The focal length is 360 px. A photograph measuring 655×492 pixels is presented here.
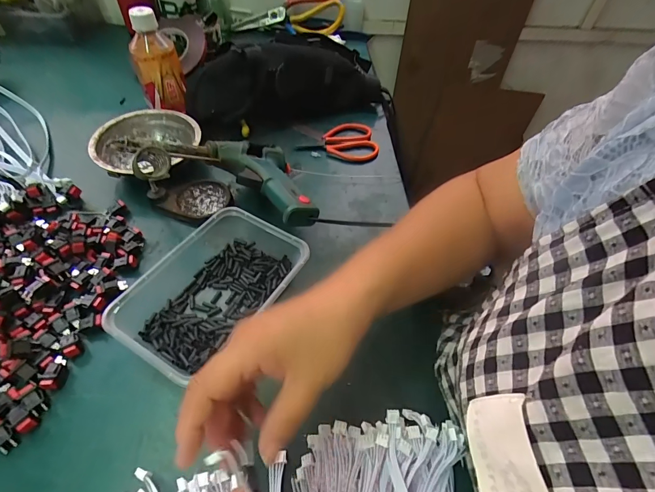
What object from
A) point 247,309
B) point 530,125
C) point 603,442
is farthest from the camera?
point 530,125

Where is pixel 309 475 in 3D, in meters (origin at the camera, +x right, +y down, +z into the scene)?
(-0.013, 0.164, 0.256)

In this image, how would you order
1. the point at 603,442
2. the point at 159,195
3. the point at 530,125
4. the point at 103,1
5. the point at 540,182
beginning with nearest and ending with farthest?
the point at 603,442 → the point at 540,182 → the point at 159,195 → the point at 103,1 → the point at 530,125

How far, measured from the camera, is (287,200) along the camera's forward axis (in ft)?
1.231

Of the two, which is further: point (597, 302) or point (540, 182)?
point (540, 182)

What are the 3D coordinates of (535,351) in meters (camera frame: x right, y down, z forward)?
(0.109, 0.055, 0.188)

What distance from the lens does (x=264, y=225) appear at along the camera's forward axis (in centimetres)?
37.1

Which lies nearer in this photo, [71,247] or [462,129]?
[71,247]

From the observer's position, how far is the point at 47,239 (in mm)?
366

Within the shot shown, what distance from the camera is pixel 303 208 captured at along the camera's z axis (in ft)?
1.202

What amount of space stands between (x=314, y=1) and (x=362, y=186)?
0.338 metres

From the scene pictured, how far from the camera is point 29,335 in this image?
1.015ft

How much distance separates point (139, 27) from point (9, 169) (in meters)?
0.234

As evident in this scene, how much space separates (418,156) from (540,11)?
0.353 meters

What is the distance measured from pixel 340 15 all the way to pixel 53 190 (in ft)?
1.630

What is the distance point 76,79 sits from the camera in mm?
655

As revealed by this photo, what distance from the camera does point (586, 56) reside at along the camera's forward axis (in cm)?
71.8

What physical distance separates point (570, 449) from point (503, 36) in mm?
762

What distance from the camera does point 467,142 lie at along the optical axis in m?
0.860

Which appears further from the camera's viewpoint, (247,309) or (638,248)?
(247,309)

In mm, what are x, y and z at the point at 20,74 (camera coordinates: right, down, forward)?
(-522, -292, 608)

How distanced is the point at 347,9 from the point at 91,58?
0.479 meters

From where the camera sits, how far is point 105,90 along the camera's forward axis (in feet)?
2.217
